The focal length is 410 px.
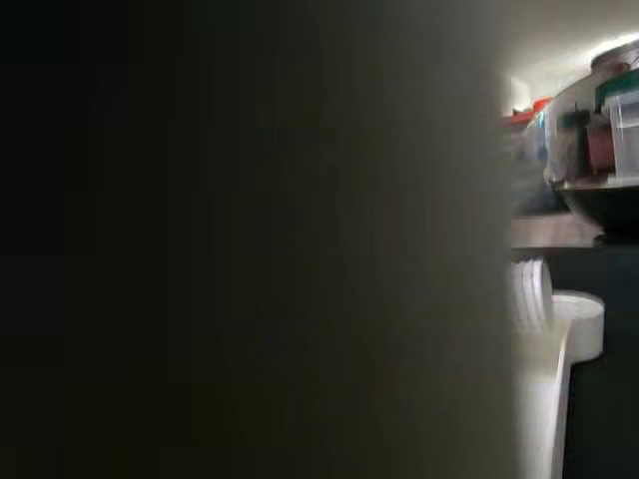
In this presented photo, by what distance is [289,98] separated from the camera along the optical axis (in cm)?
8.5

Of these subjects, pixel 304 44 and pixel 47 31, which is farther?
pixel 304 44

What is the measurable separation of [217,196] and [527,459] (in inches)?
5.22

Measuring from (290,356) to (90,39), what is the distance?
6.2cm

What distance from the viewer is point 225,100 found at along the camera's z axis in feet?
0.240

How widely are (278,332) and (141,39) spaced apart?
55mm

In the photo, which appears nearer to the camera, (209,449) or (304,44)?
(209,449)

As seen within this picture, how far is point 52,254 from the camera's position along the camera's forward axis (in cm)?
5.5

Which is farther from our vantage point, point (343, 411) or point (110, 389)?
point (343, 411)

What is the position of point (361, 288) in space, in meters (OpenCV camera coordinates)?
(0.010, 0.014, 0.101)

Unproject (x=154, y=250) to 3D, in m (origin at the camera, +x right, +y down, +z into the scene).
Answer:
(-0.026, 0.003, 0.062)

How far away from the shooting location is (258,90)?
3.10 inches

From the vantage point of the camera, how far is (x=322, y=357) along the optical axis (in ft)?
0.263

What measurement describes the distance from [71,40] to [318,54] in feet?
0.177

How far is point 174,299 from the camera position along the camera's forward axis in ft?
0.205

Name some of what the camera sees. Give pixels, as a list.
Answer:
- white threaded socket (544, 310)

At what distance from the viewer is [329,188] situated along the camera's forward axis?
0.303 feet

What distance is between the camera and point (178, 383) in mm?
60
